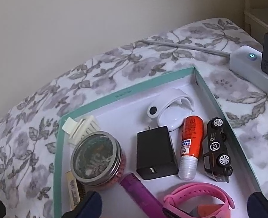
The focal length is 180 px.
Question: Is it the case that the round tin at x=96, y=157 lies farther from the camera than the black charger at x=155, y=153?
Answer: yep

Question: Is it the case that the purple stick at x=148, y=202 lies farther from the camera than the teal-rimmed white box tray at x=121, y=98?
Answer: nope

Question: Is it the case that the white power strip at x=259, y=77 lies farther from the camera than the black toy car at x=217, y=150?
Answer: yep

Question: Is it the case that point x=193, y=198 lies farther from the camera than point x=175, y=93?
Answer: nope

